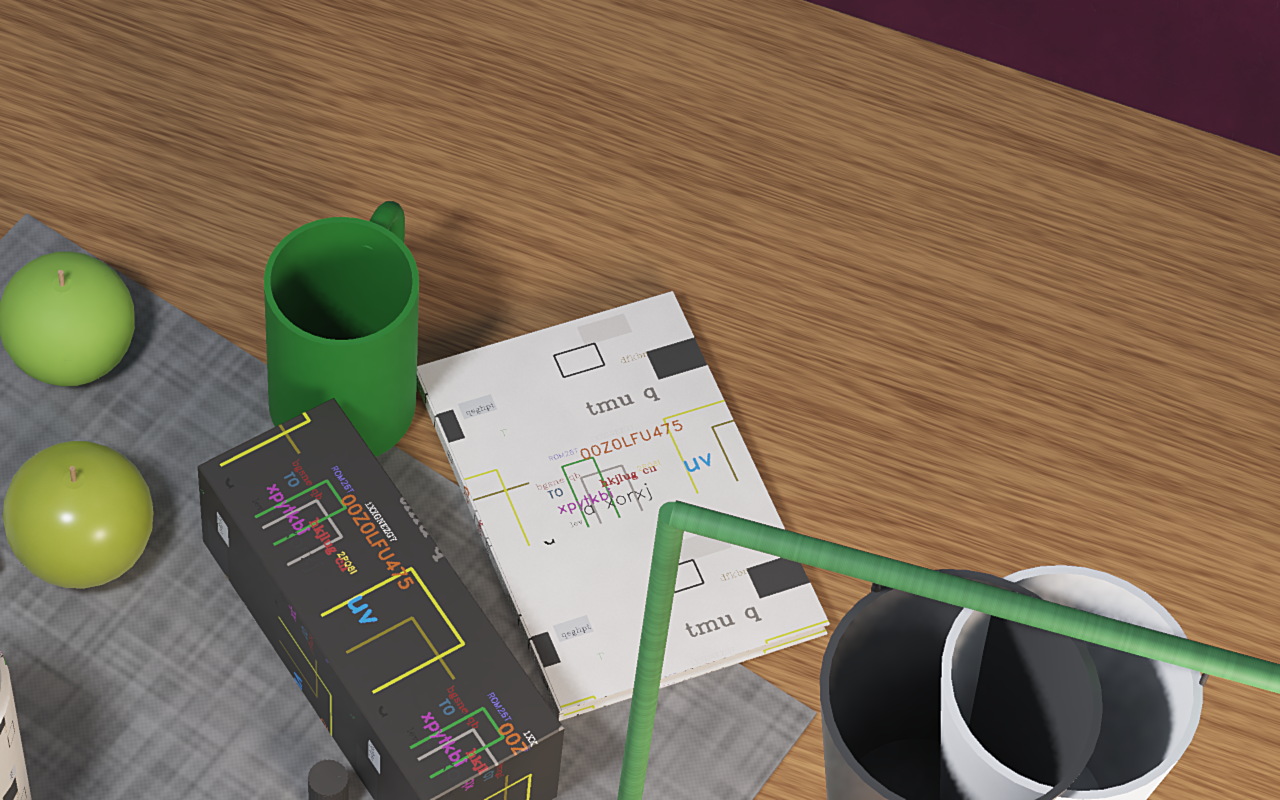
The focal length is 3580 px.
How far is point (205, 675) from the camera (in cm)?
162.8
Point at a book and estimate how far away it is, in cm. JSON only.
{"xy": [593, 489], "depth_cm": 168.2}
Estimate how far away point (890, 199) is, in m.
1.798
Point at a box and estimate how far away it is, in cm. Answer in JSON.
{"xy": [374, 618], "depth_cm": 157.0}
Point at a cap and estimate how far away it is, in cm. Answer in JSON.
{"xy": [328, 781], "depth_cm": 157.9}
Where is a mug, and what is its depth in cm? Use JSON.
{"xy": [345, 302], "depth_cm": 169.6}
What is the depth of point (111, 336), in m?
1.671
